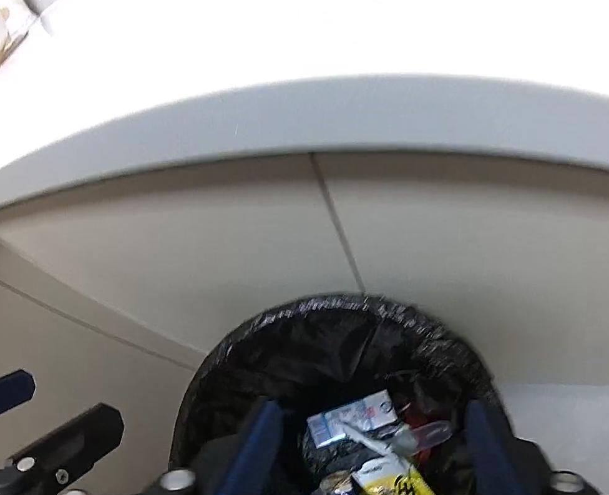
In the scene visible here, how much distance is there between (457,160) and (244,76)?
0.103 metres

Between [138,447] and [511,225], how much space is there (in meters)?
0.707

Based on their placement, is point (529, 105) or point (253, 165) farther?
point (253, 165)

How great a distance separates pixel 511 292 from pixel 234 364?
24.4 cm

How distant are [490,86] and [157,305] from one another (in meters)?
0.509

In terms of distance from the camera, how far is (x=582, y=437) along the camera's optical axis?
2.090 ft

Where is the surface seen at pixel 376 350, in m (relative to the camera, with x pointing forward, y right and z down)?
(0.349, 0.067, 0.097)

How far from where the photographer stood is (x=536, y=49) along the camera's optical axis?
0.106m

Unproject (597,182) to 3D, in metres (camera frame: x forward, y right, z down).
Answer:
(0.149, 0.141, -0.039)

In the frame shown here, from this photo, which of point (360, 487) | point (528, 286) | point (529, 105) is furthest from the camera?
point (360, 487)

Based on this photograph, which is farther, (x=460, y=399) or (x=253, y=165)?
(x=460, y=399)

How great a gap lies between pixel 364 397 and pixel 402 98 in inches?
15.96

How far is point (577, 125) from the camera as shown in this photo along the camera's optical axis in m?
0.106

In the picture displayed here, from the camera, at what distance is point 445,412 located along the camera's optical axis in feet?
1.045

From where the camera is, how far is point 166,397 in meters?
0.703

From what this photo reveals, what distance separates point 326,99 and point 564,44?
9.2cm

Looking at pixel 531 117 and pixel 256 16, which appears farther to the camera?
pixel 256 16

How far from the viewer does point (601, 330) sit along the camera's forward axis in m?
0.306

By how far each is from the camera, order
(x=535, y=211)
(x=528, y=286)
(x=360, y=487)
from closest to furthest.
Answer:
(x=535, y=211)
(x=528, y=286)
(x=360, y=487)

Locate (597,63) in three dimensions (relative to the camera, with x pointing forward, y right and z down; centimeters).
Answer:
(9.8, 9.8, -7.3)

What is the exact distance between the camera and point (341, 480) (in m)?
0.400

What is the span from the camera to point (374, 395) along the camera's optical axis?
0.442 metres

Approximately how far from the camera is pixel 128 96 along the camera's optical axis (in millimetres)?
157
